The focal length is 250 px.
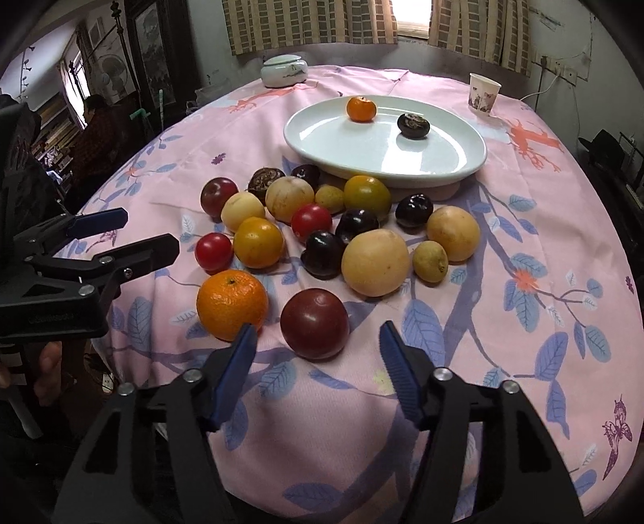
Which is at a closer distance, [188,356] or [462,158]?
[188,356]

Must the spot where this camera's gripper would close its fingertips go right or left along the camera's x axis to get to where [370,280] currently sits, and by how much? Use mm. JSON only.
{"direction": "right", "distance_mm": 30}

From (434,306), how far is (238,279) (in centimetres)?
13.0

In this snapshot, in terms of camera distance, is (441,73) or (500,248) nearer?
(500,248)

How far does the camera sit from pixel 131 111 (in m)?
1.21

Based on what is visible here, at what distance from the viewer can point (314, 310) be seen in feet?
0.41

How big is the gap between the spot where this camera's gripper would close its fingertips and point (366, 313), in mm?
41

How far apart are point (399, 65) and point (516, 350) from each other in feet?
4.19

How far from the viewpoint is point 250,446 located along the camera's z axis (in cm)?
9.7

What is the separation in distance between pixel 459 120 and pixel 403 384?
360 mm

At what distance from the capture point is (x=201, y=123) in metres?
0.43

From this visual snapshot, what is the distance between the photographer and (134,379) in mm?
126

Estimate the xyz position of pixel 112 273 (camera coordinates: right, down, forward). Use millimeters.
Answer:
(-91, 4, 81)

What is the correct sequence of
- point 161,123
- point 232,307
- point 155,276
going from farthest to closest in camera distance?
point 161,123 > point 155,276 > point 232,307

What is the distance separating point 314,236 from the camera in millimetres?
167

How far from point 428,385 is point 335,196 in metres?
0.17

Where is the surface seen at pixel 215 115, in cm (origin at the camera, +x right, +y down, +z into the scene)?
(-23.7, -33.8, 45.6)

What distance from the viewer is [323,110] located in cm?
32.5

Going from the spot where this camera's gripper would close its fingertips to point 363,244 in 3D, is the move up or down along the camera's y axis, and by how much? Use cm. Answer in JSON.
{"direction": "up", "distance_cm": 4.9}

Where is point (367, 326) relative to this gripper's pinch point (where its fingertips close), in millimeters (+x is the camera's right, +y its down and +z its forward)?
(30, 3, 23)

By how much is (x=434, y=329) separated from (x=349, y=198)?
118 millimetres

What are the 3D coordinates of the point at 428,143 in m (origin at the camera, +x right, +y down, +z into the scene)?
(0.144, -0.158, 0.275)

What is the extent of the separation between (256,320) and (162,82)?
1920 millimetres

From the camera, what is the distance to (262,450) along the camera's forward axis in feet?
0.31

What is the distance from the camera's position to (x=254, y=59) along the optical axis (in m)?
1.07

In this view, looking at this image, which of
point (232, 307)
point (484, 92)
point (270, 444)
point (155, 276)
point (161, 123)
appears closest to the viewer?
point (270, 444)

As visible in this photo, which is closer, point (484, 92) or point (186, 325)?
point (186, 325)
